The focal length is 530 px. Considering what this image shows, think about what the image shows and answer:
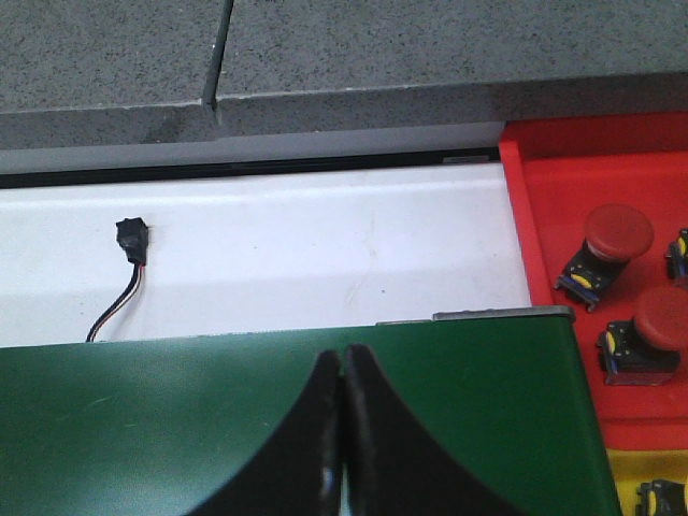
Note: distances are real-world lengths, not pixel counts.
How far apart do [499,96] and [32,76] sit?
0.35 meters

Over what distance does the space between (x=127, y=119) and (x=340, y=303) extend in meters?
0.21

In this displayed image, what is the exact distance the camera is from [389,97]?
1.240ft

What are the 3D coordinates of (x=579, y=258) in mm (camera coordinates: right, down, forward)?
(153, 8, 341)

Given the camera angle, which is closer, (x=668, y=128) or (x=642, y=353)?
(x=642, y=353)

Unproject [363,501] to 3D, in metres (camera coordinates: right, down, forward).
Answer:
(0.003, 0.032, 0.066)

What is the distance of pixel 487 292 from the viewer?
0.38 metres

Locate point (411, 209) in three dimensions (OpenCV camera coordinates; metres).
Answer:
(0.057, -0.030, 0.431)

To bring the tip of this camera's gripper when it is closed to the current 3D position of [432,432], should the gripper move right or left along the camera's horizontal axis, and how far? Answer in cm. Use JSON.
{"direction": "right", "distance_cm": 4.4}

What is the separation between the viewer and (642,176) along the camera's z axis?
0.42 m

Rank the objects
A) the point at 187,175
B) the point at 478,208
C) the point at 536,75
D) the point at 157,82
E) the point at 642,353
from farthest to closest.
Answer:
the point at 187,175 > the point at 478,208 > the point at 157,82 > the point at 536,75 > the point at 642,353

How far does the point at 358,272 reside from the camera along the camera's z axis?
1.321 feet

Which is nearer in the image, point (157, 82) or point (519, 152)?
point (157, 82)

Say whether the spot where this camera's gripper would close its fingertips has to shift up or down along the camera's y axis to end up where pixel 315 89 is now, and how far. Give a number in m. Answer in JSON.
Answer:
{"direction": "up", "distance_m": 0.143}

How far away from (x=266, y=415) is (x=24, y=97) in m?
0.30

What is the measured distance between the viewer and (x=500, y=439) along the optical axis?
267 millimetres

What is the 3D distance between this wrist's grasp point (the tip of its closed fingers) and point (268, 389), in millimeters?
185

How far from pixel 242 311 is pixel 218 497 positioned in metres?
0.34

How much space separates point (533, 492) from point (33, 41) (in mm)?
480

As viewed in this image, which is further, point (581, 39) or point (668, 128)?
point (668, 128)

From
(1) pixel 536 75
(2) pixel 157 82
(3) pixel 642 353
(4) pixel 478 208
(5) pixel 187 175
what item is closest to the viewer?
(3) pixel 642 353

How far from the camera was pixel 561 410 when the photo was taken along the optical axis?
272 millimetres

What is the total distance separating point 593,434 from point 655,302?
0.08 meters

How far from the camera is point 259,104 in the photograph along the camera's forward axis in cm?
38.4

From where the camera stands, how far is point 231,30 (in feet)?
1.38

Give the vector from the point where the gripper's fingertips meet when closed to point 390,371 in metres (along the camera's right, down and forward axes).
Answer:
(0.024, 0.037, 0.173)

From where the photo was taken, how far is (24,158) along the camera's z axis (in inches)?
17.94
